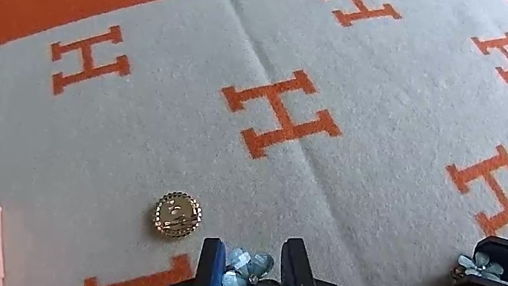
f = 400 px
If you pull the round gold charm toward the centre of the photo, on which side of it are you, right or left?
Right.

For someone facing the lens head-on, which arm, right or left, could reach the round gold charm without crossing their body?
Right.

